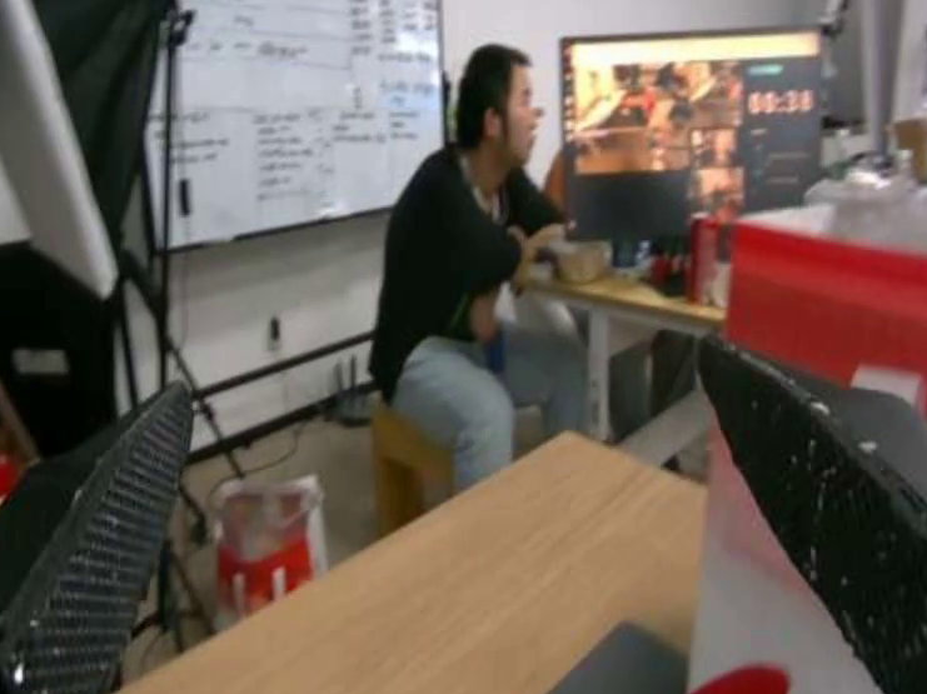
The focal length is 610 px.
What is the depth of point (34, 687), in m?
0.072
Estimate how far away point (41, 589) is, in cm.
7.5
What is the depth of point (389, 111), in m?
2.788
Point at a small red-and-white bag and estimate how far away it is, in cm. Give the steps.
Pixel: (267, 550)
Opposite edges: (218, 551), (325, 544)
Size in the image = sqrt((325 - 218)^2 + (551 - 544)^2) = 107 px
Real size ≈ 29.9 cm
Depth = focal length * real size / size in the image = 610 * 29.9 / 107 = 170.5 cm
